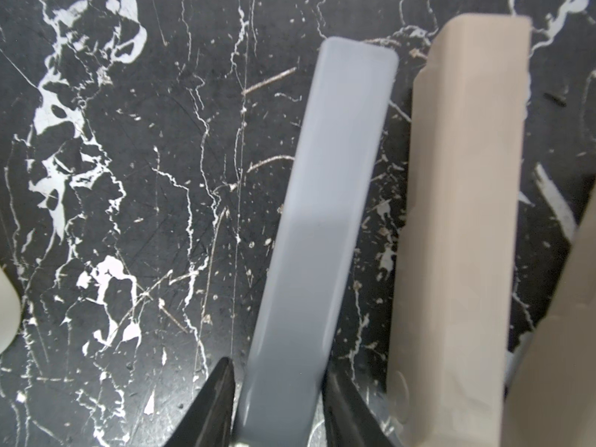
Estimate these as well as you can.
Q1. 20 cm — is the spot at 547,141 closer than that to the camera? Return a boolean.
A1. true

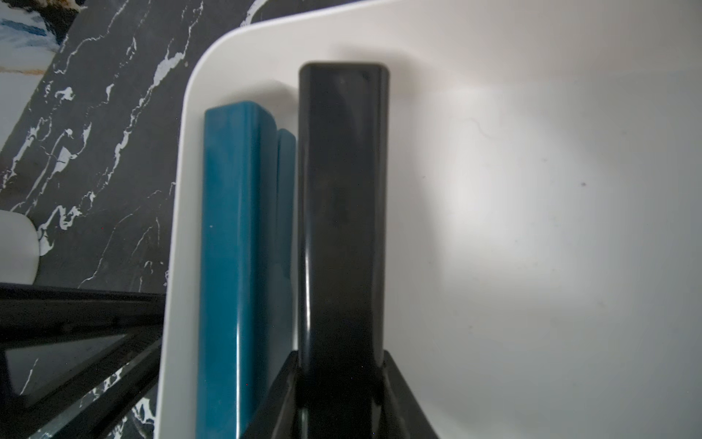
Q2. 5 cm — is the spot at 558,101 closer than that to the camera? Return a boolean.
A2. false

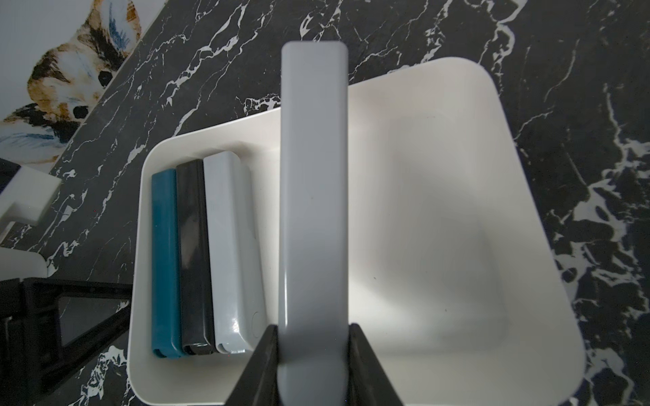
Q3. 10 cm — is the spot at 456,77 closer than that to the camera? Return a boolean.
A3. false

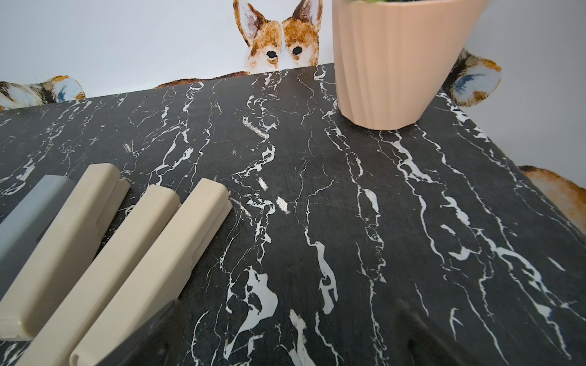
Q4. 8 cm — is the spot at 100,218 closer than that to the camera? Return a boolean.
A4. false

